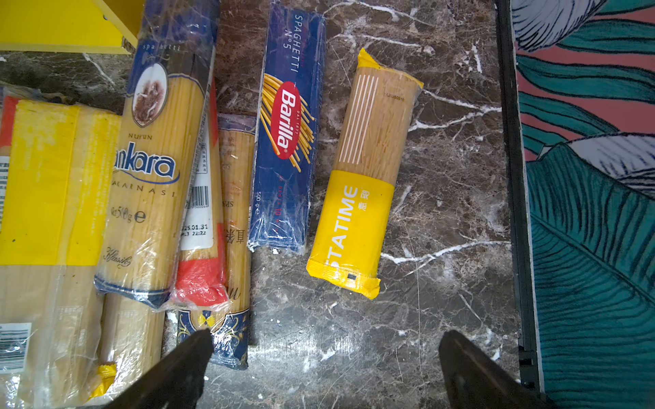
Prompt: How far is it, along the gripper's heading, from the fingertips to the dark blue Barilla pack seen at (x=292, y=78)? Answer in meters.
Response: about 0.234 m

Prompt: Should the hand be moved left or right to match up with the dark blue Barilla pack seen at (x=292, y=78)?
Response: left

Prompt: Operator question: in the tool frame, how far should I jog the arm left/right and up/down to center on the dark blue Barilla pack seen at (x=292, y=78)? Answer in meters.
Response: left by 0.034 m and up by 0.096 m

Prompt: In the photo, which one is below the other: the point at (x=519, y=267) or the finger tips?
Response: the finger tips

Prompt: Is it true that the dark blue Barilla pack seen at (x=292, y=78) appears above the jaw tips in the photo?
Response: yes

